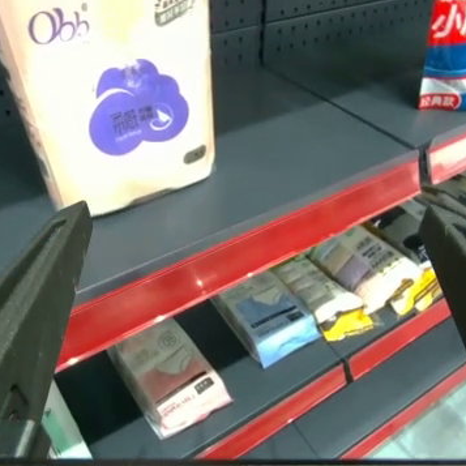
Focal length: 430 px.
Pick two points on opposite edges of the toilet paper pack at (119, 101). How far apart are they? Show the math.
True size ≈ 15.3 cm
Edge pixels: (18, 106), (211, 98)
Apparent size = √((211 - 18)² + (106 - 98)²) = 193 px
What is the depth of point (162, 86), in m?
0.341
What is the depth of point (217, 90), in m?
0.578
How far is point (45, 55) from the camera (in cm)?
29.3
